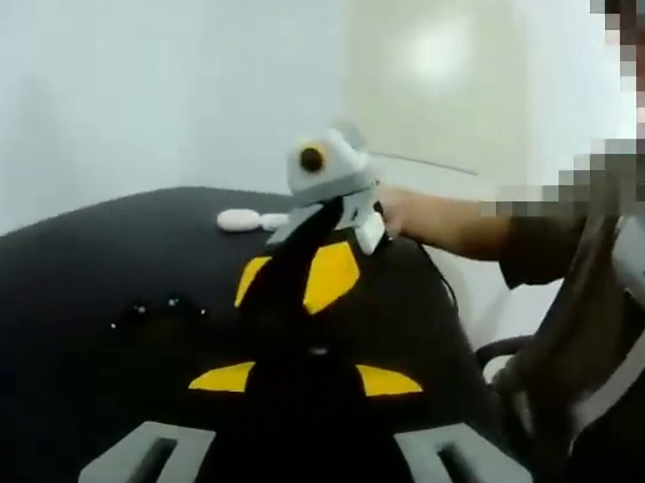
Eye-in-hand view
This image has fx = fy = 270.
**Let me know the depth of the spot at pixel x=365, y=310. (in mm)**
196

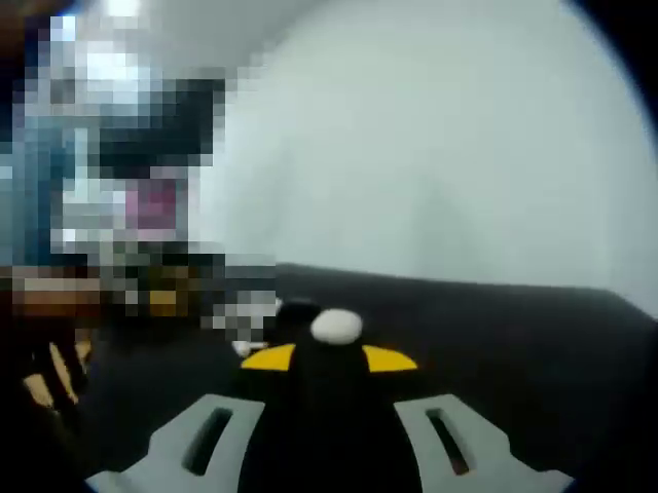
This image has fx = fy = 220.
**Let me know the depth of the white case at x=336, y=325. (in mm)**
213

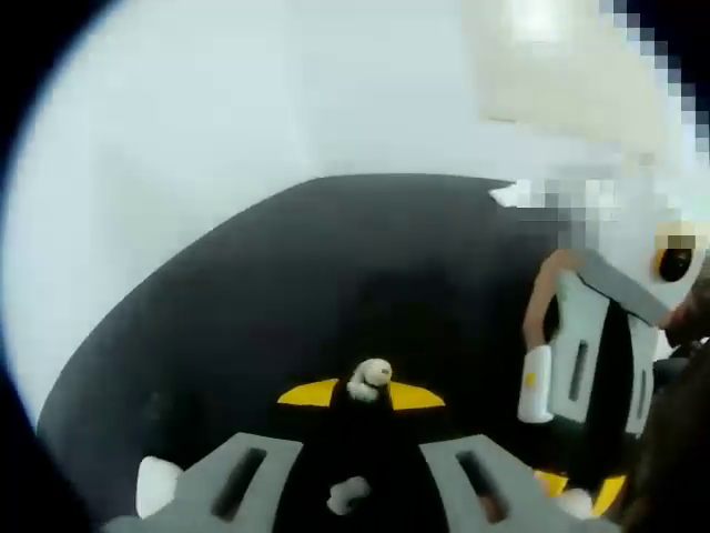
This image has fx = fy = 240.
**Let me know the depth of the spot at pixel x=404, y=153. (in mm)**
540

